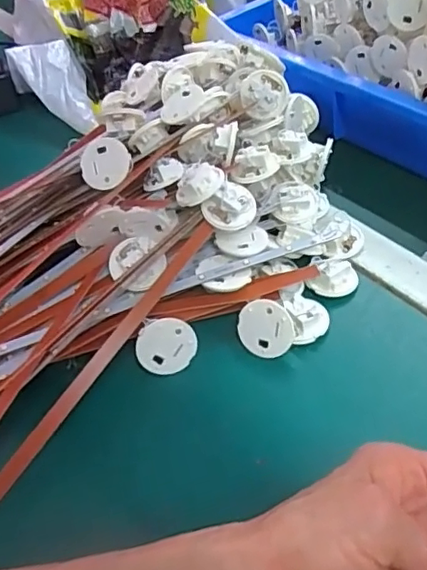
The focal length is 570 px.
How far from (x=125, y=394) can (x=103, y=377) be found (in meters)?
0.019

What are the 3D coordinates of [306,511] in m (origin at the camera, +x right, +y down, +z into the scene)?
(0.040, 0.095, 0.253)

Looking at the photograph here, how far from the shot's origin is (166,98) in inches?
17.89

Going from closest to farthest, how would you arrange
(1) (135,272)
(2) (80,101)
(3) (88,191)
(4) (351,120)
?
(1) (135,272), (3) (88,191), (4) (351,120), (2) (80,101)

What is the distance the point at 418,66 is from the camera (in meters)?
0.452

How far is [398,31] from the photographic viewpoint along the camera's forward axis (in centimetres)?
48.0

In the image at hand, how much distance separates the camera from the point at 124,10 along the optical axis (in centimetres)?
64.8

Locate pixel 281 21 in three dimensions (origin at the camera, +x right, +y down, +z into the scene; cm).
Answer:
(7.9, -30.7, 63.1)

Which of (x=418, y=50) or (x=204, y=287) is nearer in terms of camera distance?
(x=204, y=287)

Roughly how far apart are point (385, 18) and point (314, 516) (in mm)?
423

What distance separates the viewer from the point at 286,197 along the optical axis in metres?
0.427

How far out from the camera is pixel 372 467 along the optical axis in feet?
0.875

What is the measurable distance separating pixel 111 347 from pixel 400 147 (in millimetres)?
306

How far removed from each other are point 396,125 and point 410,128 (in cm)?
1.7

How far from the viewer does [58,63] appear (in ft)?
2.091

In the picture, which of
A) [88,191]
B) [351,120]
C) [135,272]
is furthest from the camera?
[351,120]

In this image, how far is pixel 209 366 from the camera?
0.394m

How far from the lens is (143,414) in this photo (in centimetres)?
38.9

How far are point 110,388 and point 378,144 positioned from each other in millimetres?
321

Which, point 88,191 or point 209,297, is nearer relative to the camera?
point 209,297

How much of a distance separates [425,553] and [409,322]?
0.172 metres

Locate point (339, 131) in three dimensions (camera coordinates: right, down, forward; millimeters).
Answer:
(123, -149, 536)
